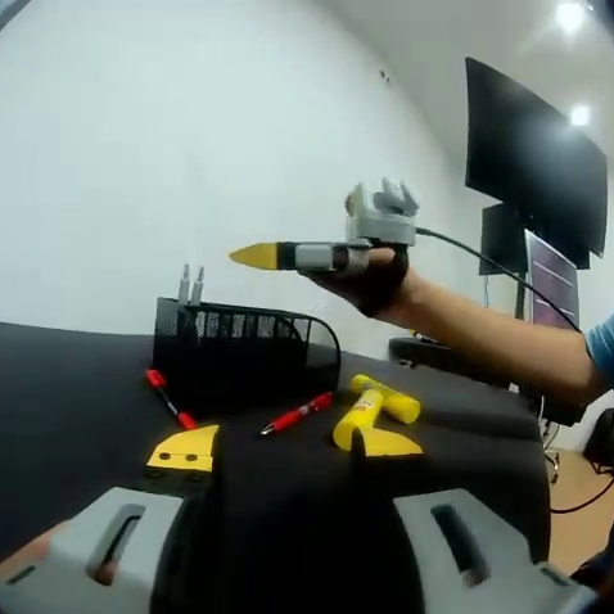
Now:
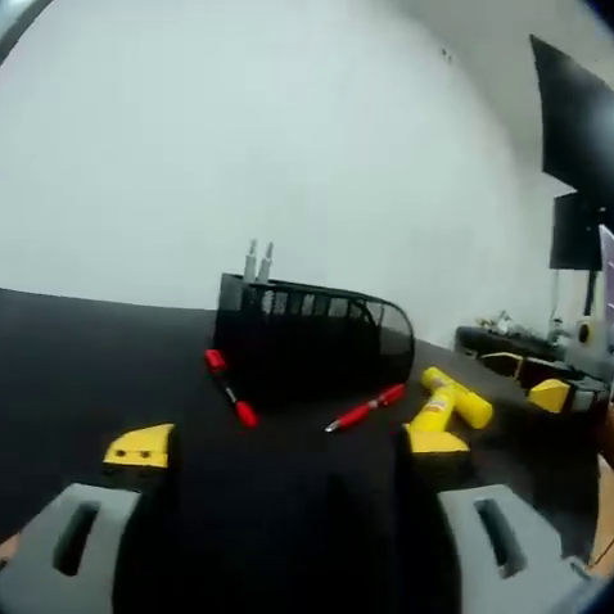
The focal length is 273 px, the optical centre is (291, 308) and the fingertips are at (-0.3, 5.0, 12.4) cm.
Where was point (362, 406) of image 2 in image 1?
[294, 411]
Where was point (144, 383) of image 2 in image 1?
[94, 401]
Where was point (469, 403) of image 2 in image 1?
[397, 402]
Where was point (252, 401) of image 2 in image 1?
[192, 412]
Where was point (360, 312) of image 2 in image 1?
[287, 329]
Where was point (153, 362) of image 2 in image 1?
[99, 383]
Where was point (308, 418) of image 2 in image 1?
[245, 424]
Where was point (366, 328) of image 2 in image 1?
[294, 343]
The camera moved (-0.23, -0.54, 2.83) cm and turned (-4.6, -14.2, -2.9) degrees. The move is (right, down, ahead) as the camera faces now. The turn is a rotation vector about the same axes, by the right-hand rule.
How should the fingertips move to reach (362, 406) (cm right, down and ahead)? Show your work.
Same point in image 1: (294, 411)
Lens distortion: too large to triangulate
Depth: about 23.1 cm
Right of the camera: about 6.5 cm
Down from the camera: about 8.9 cm
Offset = (right, down, depth) - fingertips = (6.5, 8.9, 23.1) - (-0.3, 5.0, 12.4) = (6.8, 3.9, 10.7) cm
Between the fingers? no
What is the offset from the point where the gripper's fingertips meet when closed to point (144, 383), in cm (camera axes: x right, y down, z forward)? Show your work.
Same point in image 1: (94, 401)
Lens distortion: too large to triangulate
Depth: about 21.0 cm
Right of the camera: about -13.1 cm
Down from the camera: about 6.6 cm
Offset = (right, down, depth) - fingertips = (-13.1, 6.6, 21.0) - (-0.3, 5.0, 12.4) = (-12.8, 1.6, 8.6) cm
Between the fingers? no
